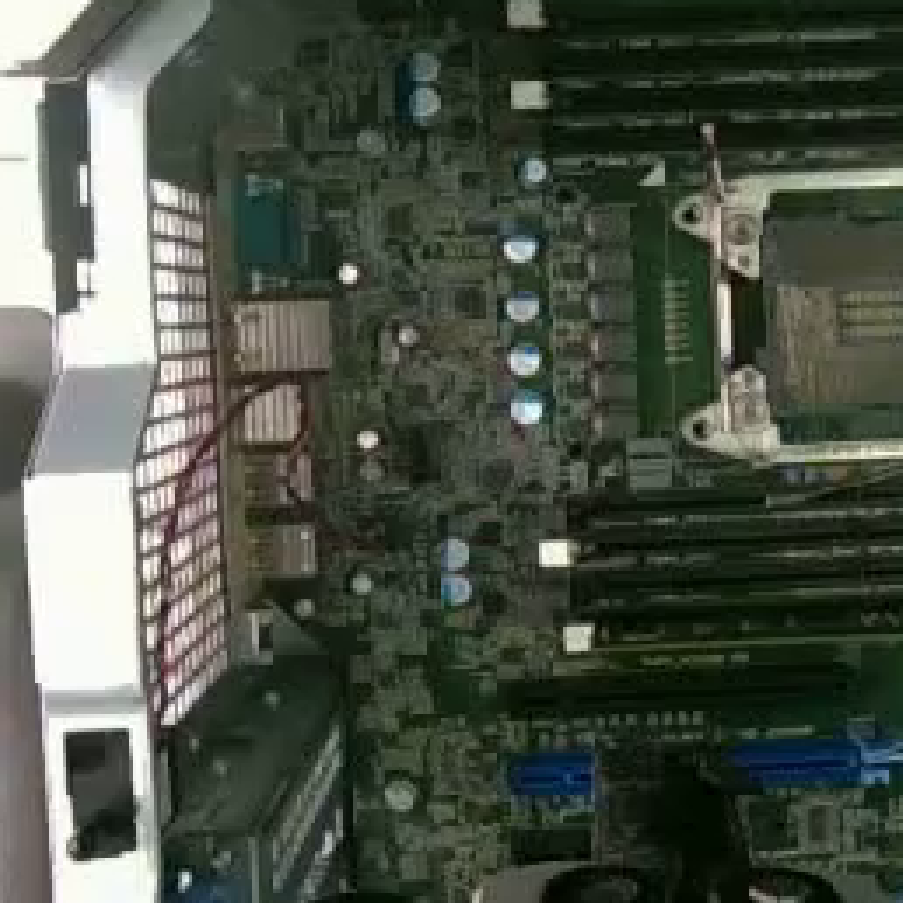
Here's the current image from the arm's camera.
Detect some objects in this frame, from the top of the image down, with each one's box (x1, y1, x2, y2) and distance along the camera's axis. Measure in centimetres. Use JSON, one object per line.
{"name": "blue plastic part", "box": [728, 738, 875, 788], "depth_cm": 36.2}
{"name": "blue plastic part", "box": [508, 749, 595, 798], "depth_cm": 36.1}

